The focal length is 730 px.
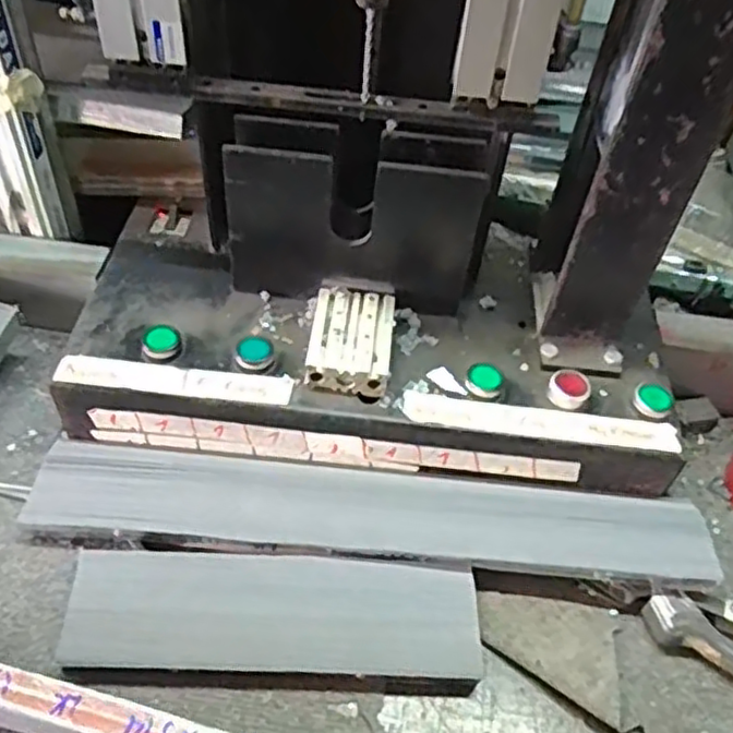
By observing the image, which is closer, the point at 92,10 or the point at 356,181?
the point at 92,10

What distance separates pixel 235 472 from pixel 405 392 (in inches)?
5.46

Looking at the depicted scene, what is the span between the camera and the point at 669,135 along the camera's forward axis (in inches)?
16.93

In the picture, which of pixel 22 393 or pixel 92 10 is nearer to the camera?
pixel 92 10

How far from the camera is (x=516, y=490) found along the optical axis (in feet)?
1.772

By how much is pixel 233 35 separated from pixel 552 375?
409 mm

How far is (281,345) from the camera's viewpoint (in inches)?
21.65

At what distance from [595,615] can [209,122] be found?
44.7cm

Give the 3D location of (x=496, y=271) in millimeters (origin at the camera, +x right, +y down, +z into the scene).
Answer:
(111, -82, 632)

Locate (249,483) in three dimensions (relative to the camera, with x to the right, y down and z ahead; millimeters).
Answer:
(-86, 86, 533)

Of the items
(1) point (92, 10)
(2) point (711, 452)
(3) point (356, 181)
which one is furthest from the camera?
(2) point (711, 452)

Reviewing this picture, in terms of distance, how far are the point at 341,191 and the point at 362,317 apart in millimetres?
99

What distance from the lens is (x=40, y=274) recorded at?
1.935 feet

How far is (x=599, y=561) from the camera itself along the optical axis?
0.506 m

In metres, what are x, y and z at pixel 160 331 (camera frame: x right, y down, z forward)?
(-0.152, -0.026, 0.537)

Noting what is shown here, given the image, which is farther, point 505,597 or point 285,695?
point 505,597

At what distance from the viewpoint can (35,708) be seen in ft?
1.266

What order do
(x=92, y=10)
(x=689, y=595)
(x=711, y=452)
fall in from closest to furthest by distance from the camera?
(x=92, y=10) < (x=689, y=595) < (x=711, y=452)

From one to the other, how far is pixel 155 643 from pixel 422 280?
0.324 meters

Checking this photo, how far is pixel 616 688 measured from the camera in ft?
1.538

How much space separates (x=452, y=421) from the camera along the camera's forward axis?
520 millimetres

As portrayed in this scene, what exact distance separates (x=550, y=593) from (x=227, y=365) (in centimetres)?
28.3

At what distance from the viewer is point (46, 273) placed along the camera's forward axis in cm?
58.9
